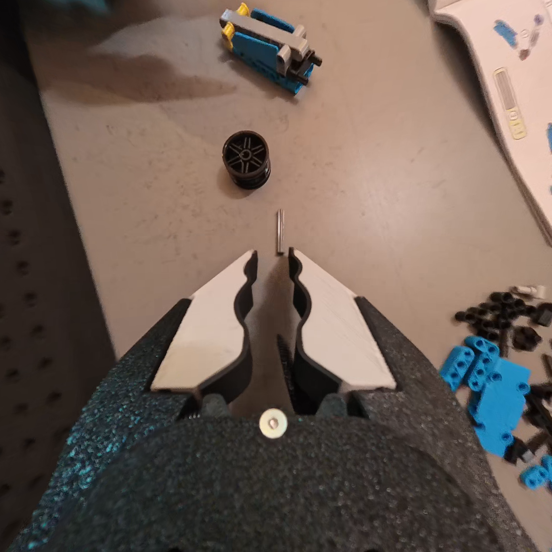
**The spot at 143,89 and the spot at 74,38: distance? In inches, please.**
2.8

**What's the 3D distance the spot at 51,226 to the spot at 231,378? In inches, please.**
6.9

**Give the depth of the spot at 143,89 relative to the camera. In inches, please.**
6.9

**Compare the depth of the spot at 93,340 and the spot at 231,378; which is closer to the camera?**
spot at 231,378

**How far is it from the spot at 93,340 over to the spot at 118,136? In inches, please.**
5.8

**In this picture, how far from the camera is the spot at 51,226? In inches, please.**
6.2

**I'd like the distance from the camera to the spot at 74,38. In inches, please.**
7.1

